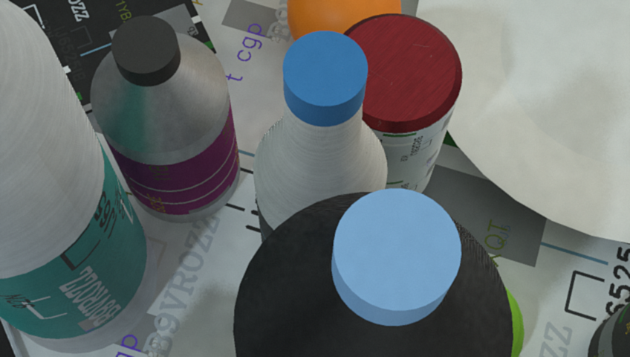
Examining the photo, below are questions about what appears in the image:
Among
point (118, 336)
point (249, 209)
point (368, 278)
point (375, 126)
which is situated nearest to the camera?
point (368, 278)

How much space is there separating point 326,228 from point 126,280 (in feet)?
0.748

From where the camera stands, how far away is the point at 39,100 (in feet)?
1.010

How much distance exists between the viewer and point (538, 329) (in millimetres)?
525

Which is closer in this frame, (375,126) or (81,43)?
(375,126)

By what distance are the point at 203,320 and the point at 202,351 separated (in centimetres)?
1.7

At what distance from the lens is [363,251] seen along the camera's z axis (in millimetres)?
216

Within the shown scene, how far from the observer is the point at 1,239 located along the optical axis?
336 millimetres

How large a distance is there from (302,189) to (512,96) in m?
0.240

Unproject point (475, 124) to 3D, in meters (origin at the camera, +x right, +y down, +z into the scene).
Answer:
(0.096, -0.032, 0.552)

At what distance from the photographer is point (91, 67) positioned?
56.9 cm

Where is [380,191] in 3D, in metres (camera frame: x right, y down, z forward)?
(0.016, 0.003, 0.221)

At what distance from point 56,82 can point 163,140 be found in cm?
12.9

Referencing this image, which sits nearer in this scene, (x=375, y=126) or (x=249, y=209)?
(x=375, y=126)

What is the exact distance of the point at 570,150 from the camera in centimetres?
56.2

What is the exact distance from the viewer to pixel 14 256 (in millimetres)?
355

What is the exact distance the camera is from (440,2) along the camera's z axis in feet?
1.905

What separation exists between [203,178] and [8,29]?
0.200 m

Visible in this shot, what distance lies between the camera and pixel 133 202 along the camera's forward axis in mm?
550

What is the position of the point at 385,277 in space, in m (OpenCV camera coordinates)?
(0.016, 0.023, 0.214)

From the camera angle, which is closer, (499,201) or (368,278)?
(368,278)

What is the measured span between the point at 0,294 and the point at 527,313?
29.1 centimetres

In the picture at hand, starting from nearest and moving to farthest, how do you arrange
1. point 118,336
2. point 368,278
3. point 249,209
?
point 368,278 → point 118,336 → point 249,209
